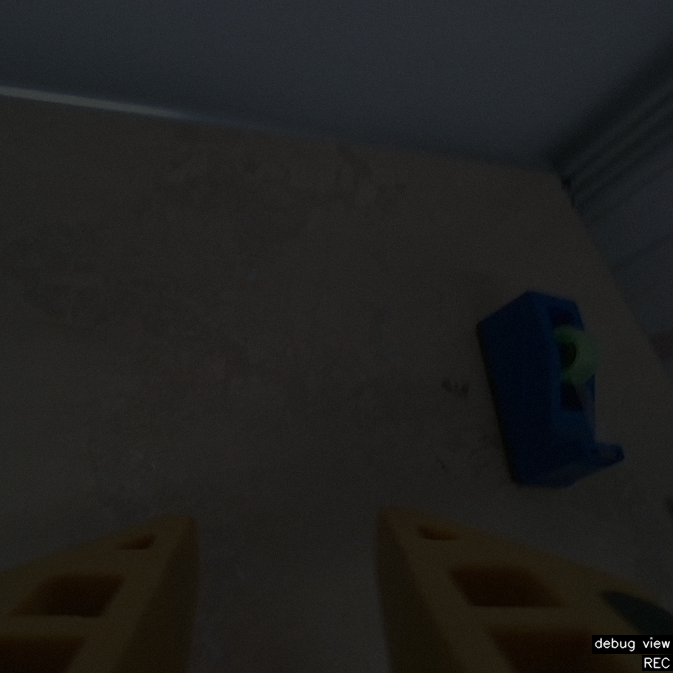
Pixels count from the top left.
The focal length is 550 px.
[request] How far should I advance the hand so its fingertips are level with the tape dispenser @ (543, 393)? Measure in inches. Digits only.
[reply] 11.8
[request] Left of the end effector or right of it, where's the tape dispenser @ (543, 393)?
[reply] right
